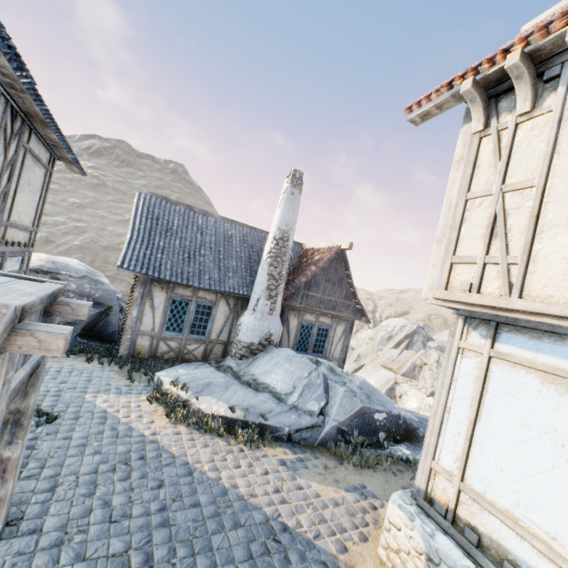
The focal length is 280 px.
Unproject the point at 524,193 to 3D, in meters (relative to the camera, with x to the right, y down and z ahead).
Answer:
(2.81, -1.05, 3.32)

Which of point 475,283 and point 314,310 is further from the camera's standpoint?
point 314,310

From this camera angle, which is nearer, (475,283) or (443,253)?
(475,283)

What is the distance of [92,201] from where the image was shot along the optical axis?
60.7 metres

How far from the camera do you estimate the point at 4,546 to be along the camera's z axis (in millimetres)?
3285

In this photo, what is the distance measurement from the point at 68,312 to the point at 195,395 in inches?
201

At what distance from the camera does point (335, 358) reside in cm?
1290

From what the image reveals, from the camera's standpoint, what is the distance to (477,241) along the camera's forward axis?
370cm

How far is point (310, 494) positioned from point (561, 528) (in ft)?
12.1

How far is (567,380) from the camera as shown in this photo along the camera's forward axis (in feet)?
10.1

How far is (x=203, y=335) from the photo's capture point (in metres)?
10.6

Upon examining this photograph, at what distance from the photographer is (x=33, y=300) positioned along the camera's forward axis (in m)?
2.41

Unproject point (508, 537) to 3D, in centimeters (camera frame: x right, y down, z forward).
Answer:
(255, 287, 322)

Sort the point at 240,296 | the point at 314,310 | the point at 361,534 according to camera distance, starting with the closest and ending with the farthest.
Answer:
the point at 361,534
the point at 240,296
the point at 314,310

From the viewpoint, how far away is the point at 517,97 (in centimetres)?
350

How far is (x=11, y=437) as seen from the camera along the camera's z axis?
3.24 m

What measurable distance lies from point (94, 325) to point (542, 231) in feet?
40.8

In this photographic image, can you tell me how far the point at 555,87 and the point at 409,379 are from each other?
1325 inches

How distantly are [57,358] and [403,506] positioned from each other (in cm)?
968

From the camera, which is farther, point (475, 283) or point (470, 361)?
point (470, 361)

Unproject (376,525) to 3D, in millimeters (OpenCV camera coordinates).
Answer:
(1619, 4221, 4957)

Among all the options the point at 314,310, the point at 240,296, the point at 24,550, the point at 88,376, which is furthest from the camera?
the point at 314,310

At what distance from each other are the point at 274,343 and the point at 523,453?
7.82m
